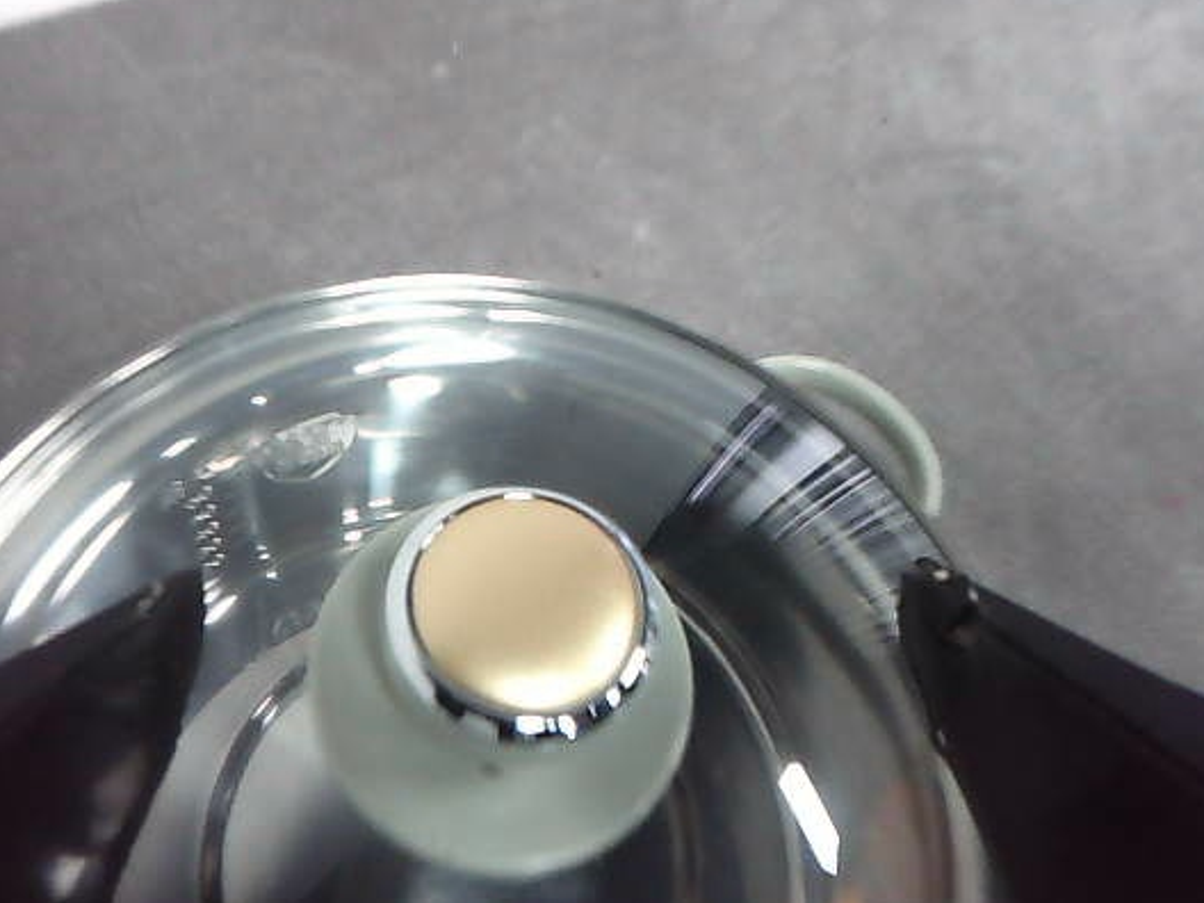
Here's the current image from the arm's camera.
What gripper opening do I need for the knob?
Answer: 6.8 cm.
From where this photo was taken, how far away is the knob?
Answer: 17.2 cm.
